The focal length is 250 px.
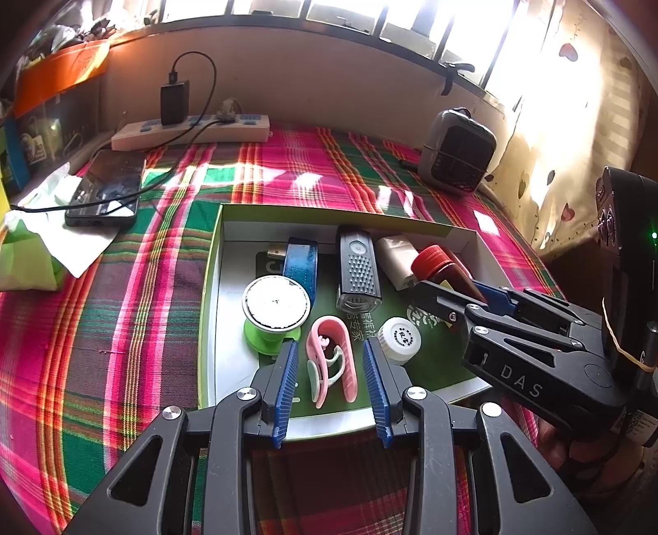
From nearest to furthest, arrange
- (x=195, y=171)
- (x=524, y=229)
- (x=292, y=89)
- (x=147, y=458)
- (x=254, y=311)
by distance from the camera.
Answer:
(x=147, y=458) < (x=254, y=311) < (x=195, y=171) < (x=292, y=89) < (x=524, y=229)

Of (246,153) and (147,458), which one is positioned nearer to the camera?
(147,458)

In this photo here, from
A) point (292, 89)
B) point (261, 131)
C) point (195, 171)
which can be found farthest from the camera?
point (292, 89)

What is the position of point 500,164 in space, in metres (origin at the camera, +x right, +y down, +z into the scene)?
(0.430, -0.287, 0.478)

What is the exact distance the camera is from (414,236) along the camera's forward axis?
0.218m

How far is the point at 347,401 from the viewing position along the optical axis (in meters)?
0.131

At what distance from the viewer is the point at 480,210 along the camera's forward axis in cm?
38.2

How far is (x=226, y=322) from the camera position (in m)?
0.143

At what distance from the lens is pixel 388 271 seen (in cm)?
19.4

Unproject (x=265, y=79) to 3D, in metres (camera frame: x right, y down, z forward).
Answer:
(-0.113, -0.364, 0.344)

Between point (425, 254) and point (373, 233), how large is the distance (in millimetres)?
56

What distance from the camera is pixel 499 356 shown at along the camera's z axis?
0.079 metres

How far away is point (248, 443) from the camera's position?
6.3 cm

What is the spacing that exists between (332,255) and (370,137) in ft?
1.279

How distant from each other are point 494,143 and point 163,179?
0.463 m

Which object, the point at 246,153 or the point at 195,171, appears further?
the point at 246,153

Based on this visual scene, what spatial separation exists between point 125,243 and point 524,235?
724 millimetres

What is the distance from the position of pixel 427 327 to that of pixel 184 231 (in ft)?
0.673

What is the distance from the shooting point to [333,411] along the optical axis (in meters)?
0.125

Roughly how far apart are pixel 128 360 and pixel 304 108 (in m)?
0.481

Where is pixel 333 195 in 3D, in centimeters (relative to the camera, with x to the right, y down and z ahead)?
(0.6, -9.2, 26.5)

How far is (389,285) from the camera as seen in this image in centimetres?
19.6

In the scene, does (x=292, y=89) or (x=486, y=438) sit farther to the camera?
(x=292, y=89)
